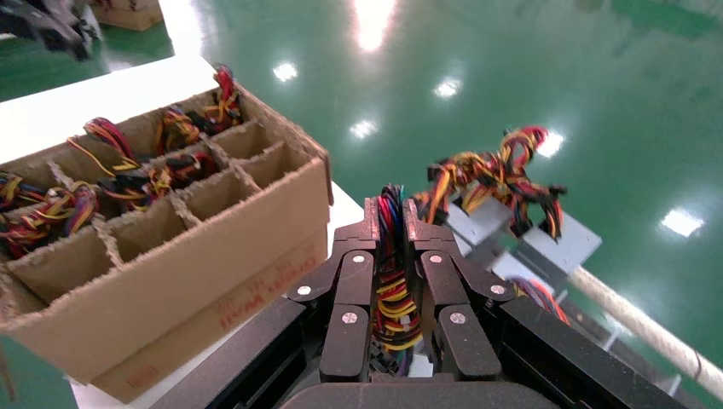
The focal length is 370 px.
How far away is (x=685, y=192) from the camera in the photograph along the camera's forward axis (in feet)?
6.321

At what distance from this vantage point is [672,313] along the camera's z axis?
1492 mm

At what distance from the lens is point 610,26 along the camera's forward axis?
3.222 m

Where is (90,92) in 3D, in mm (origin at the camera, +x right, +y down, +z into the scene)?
(-749, -318, 1006)

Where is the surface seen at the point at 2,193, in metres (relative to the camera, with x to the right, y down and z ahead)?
(-0.453, -0.018, 0.461)

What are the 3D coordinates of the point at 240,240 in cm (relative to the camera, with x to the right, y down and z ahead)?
(-16.3, 4.2, 48.4)

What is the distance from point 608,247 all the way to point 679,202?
568 mm

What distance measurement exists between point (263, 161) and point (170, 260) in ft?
0.678

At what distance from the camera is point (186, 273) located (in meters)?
0.452

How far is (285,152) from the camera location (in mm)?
587

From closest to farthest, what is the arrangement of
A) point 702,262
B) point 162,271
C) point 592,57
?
point 162,271 → point 702,262 → point 592,57

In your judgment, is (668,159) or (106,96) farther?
(668,159)

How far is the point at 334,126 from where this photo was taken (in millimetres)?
2181

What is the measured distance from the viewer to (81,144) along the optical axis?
1.736 ft

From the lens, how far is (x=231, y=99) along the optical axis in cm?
61.4

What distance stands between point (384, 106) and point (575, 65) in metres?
1.569

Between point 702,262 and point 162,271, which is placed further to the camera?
point 702,262

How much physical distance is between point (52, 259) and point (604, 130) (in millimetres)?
2626

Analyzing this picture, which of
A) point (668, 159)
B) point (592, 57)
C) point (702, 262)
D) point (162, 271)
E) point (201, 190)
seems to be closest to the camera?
point (162, 271)

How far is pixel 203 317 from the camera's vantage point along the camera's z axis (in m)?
0.542

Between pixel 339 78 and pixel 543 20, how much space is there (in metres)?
2.051

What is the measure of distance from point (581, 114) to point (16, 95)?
11.150 feet

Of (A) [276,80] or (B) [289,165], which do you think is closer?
(B) [289,165]
